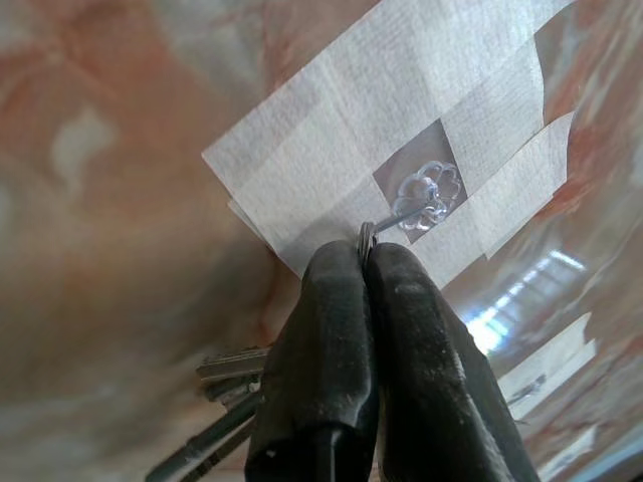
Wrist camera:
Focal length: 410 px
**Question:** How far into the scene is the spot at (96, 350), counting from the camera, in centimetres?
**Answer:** 10.3

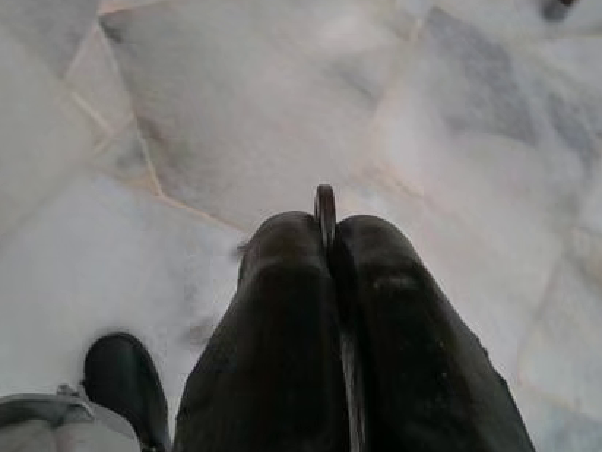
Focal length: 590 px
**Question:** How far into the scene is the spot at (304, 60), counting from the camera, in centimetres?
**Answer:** 66.8

